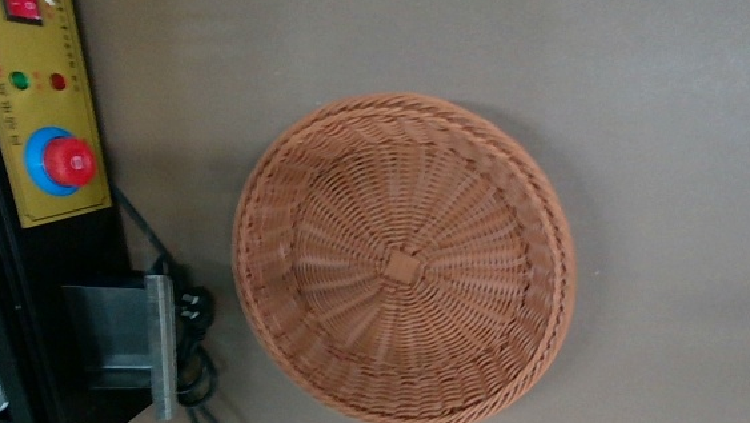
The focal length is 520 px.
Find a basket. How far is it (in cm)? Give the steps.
Location: (406, 267)
Opposite edges: (233, 262), (574, 262)
Size in the image = 574 - 233 = 341 px
Actual size ~ 29.0 cm
Distance from the camera = focal length * actual size / size in the image = 520 * 29.0 / 341 = 44.2 cm
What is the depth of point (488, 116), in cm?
42.1
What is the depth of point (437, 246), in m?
0.454
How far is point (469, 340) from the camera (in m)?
0.475
